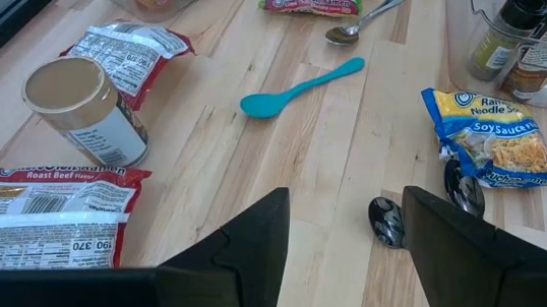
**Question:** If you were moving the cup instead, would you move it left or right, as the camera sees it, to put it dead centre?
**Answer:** right

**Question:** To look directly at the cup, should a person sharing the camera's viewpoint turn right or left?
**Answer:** left

